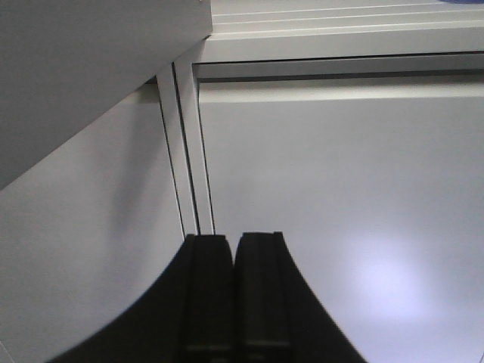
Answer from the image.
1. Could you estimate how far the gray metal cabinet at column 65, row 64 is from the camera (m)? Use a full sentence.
The gray metal cabinet at column 65, row 64 is at a depth of 0.193 m.
